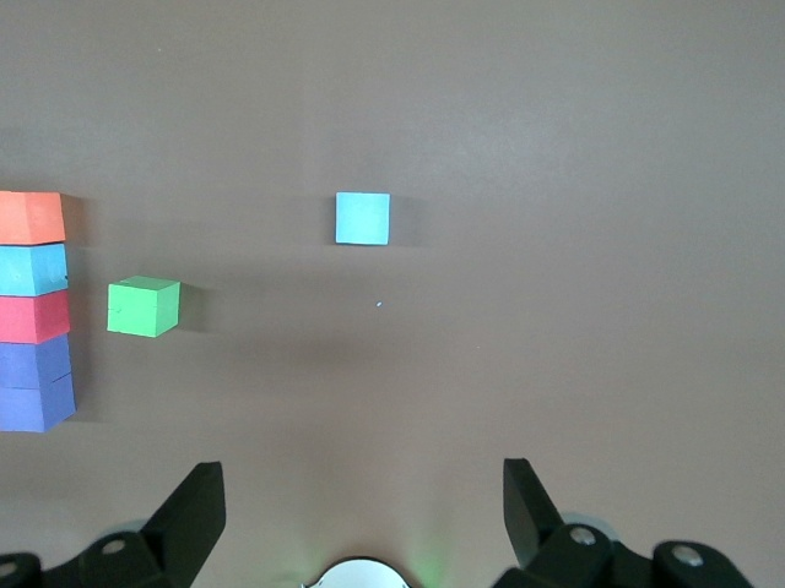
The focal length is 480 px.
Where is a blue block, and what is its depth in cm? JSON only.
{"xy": [361, 213], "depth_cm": 55.0}
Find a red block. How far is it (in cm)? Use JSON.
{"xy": [37, 319], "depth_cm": 59.1}
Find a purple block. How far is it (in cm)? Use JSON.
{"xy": [28, 409], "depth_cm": 60.2}
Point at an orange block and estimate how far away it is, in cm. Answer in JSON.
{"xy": [31, 214], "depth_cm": 56.1}
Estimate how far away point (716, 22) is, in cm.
55.6
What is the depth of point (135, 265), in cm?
62.5
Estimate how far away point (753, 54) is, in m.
0.563
